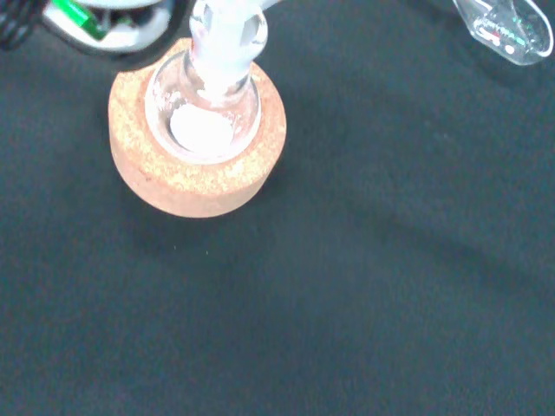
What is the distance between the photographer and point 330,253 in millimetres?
264

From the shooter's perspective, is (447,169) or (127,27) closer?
(127,27)

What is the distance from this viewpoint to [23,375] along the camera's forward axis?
20.9cm

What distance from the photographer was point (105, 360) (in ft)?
0.718

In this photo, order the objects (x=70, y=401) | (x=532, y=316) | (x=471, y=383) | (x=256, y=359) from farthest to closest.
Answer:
(x=532, y=316)
(x=471, y=383)
(x=256, y=359)
(x=70, y=401)

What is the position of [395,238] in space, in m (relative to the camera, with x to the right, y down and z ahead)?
(0.061, 0.016, 0.278)

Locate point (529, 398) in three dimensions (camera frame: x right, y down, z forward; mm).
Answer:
(126, 96, 269)

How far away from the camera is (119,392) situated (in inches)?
8.53

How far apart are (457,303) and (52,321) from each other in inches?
7.61

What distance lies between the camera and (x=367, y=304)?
26.1 centimetres

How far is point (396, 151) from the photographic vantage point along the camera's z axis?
297 millimetres

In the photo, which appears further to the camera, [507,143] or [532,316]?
[507,143]

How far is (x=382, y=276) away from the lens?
26.8cm

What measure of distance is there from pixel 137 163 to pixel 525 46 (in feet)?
0.861

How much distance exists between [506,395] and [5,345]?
231 millimetres

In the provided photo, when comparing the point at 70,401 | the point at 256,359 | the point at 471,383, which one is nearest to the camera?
the point at 70,401

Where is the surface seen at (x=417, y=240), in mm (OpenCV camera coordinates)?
(73, 17, 281)

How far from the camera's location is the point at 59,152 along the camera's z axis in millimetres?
242

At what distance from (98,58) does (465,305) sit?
224 mm

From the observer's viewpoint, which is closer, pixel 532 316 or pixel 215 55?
pixel 215 55

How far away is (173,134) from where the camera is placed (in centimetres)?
22.6

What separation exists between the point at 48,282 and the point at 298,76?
0.543 ft

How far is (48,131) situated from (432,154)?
202mm
